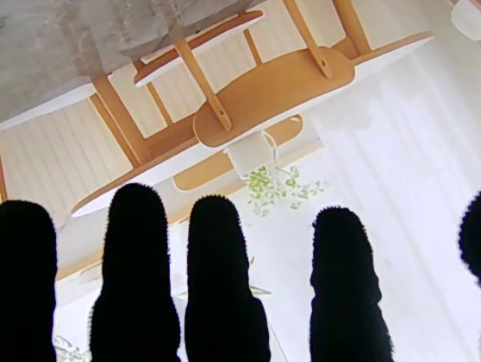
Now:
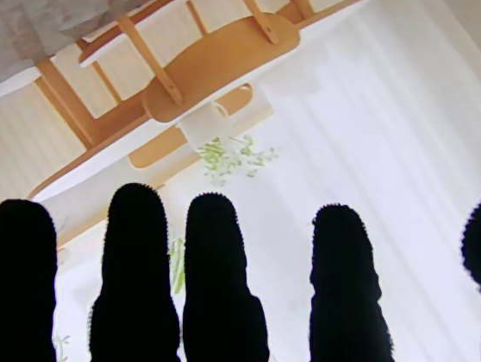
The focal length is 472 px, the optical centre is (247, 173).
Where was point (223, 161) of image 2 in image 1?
[268, 190]
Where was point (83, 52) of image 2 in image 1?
[139, 72]
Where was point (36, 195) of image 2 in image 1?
[79, 208]
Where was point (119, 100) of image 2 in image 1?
[169, 122]
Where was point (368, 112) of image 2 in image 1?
[419, 153]
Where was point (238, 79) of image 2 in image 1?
[289, 109]
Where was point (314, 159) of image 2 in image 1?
[360, 196]
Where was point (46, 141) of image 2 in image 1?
[96, 156]
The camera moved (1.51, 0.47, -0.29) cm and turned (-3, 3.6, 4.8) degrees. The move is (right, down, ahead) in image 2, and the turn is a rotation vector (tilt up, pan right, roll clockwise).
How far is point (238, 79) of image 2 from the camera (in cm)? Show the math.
In image 1: (289, 109)
Lens distortion: small
Corrected for the turn = (289, 109) rotated by (3, -3.6, -4.8) degrees = (253, 82)
Parallax in x = 253 − 238 = 15 px
Pixels from centre = 253 − 247 = 6 px
Depth = (focal length × move right − pixels from centre × move ahead) / parallax = (472 × 1.51 − 6 × (-0.29)) / 15 = (712.72 − (-1.74)) / 15 = 714.46 / 15 = 47.6 cm
